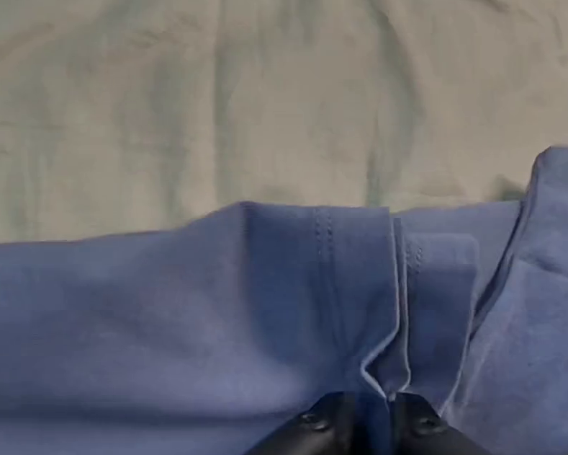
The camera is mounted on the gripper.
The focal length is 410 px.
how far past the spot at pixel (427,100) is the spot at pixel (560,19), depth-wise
6.9 cm
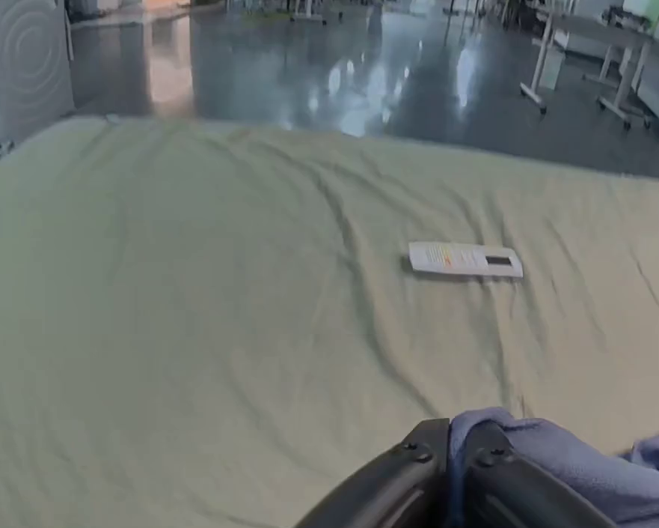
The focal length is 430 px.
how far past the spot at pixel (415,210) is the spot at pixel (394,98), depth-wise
203.6 cm
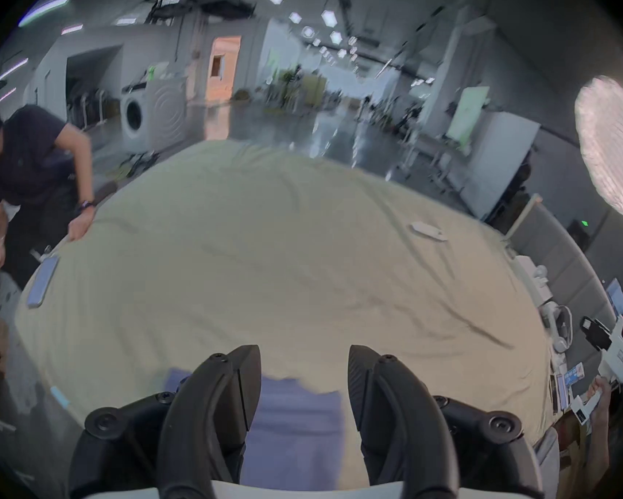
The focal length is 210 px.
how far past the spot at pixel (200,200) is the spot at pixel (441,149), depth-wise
217.9 cm
